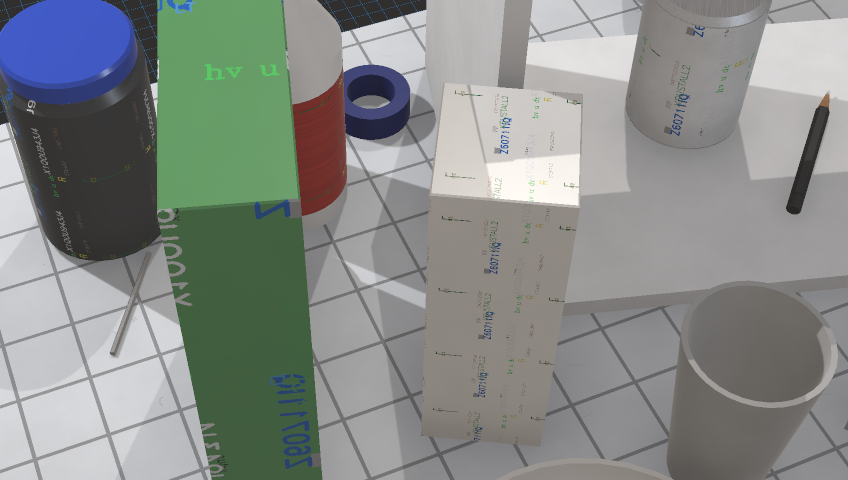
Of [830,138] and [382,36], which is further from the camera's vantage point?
[382,36]

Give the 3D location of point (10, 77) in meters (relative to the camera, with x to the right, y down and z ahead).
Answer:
(-0.217, -0.085, 0.700)

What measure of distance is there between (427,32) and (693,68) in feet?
0.611

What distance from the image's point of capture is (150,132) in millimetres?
757

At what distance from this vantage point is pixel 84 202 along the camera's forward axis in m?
0.758

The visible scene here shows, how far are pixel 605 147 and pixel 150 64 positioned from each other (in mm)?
1477

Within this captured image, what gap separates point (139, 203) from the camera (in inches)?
30.60

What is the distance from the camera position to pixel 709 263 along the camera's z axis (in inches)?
31.40

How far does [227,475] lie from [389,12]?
175.4 centimetres

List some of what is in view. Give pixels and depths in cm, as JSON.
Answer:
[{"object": "cup", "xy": [751, 363], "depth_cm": 69.6}, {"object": "jar", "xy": [83, 125], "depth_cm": 71.2}]

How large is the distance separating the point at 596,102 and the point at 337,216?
191mm

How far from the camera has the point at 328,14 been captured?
0.745 metres

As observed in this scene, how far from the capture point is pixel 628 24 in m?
0.953

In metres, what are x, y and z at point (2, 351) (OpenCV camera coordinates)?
(-0.241, 0.064, 0.762)

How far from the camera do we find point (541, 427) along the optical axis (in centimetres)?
71.3

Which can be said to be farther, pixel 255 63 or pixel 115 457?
pixel 115 457

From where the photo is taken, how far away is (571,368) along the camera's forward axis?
0.762 meters

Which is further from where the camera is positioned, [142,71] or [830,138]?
[830,138]
